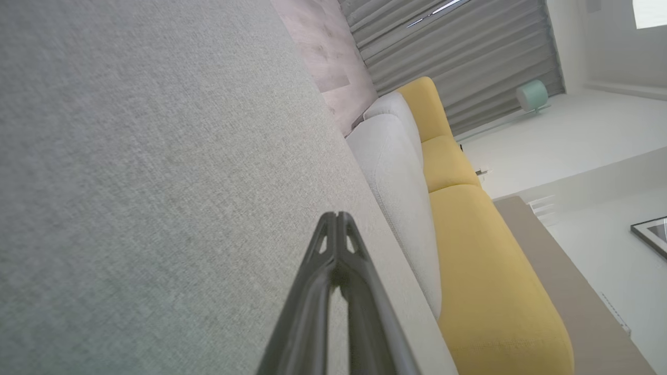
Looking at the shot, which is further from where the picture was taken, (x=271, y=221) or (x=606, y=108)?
(x=606, y=108)

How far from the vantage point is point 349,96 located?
2.09m

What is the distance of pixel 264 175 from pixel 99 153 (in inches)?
3.88

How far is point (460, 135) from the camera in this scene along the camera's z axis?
11.044ft

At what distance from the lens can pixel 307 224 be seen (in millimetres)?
219

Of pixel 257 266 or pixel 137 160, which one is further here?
pixel 257 266

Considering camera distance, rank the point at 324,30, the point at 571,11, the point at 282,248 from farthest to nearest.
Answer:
the point at 571,11 > the point at 324,30 > the point at 282,248

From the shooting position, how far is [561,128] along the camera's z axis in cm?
224.0

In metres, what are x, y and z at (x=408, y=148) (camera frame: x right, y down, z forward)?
(0.367, -0.189, 1.262)

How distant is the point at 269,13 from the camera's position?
13.06 inches

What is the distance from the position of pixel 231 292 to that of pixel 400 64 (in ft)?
11.88

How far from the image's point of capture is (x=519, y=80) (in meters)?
3.01

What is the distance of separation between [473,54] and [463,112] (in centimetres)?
66.8

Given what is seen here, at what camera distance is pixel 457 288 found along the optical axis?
3.009 ft

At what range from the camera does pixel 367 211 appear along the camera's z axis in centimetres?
36.5

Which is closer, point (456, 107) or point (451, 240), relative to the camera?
point (451, 240)

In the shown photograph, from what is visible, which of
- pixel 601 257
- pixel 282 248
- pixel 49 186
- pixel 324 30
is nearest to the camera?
pixel 49 186

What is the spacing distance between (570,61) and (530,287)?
10.700 feet

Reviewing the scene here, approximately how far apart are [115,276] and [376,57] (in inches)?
144.18

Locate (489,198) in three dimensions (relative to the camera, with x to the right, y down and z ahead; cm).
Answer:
(89.3, 6.2, 146.1)

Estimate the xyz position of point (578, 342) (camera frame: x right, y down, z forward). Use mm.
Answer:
(872, 552, 840)

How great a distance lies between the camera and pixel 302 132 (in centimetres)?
27.3

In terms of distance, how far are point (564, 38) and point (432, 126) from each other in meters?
1.80
